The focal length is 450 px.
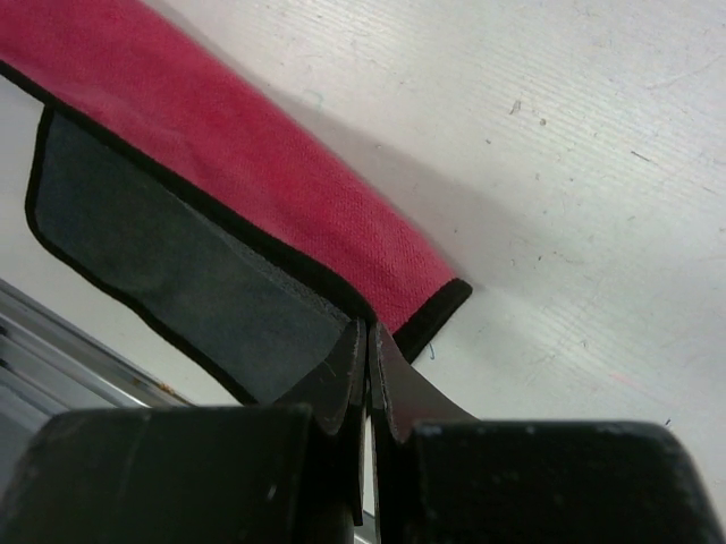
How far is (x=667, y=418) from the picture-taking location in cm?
23.8

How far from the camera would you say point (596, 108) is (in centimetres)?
21.1

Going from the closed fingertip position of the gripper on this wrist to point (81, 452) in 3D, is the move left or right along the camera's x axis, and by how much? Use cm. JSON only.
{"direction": "left", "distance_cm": 2.0}

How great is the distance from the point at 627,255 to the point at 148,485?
242 mm

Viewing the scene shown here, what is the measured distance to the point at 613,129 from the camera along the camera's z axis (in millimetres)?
211

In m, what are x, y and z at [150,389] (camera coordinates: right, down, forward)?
(-0.166, 0.082, 0.331)

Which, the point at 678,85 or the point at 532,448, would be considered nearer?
the point at 532,448

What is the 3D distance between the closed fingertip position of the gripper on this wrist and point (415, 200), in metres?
0.116

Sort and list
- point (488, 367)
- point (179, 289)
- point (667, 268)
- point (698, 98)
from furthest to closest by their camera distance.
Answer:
point (179, 289) → point (488, 367) → point (667, 268) → point (698, 98)

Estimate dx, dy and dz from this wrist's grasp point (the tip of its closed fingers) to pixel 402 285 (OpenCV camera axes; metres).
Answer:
(0.018, -0.015, 0.092)

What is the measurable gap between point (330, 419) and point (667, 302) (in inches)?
8.56

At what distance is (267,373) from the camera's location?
0.296m

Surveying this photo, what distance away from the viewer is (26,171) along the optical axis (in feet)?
1.015

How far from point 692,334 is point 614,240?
0.063 metres

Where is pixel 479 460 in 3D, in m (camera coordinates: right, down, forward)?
(0.008, 0.013, 0.032)

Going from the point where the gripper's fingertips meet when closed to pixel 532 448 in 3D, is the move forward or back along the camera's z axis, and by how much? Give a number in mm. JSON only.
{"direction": "back", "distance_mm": 117}

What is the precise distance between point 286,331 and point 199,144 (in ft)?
0.405

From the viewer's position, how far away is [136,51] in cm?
25.5

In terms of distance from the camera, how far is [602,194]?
0.220 meters

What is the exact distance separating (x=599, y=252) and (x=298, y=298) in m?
0.170

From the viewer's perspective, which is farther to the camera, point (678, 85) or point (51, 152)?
point (51, 152)

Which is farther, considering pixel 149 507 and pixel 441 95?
pixel 441 95

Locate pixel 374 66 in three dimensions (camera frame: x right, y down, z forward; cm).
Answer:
(0.1, -11.1, 23.2)

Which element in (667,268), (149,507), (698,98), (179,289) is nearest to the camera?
(149,507)

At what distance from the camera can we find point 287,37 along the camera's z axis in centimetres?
24.0

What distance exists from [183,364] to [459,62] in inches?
10.37

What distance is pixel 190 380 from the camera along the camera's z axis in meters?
0.318
